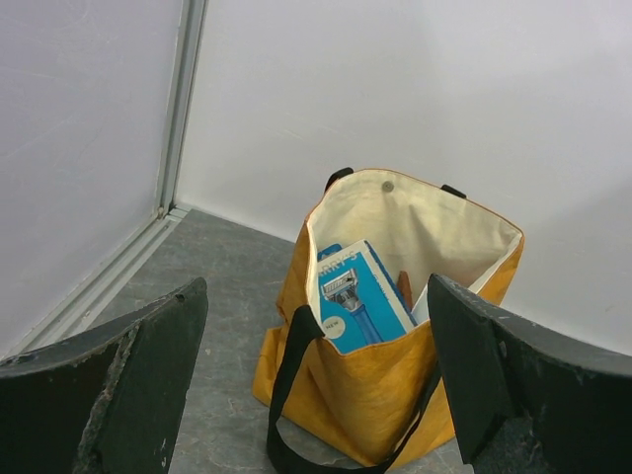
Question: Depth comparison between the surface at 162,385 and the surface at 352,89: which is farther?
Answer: The surface at 352,89

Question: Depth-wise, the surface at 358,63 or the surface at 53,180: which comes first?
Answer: The surface at 53,180

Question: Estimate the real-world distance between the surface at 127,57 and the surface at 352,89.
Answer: 353mm

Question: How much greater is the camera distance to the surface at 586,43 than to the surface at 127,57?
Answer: 104mm

